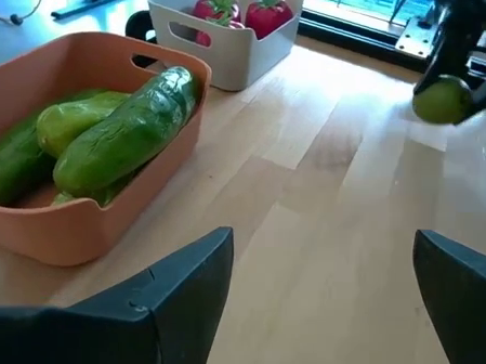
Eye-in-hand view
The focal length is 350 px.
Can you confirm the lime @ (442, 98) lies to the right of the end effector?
yep
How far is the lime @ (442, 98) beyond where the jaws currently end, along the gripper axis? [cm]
approximately 25.7 centimetres
